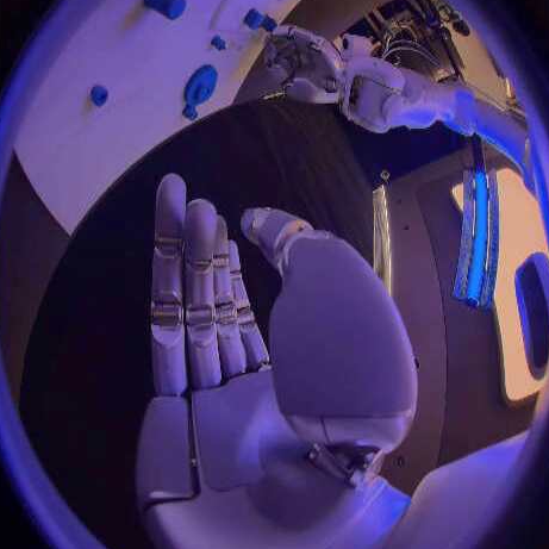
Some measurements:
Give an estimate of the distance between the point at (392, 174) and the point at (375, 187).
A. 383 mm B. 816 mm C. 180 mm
A. 383 mm
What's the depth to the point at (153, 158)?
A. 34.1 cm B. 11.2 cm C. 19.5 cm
C. 19.5 cm
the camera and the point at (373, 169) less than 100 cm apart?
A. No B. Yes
A. No
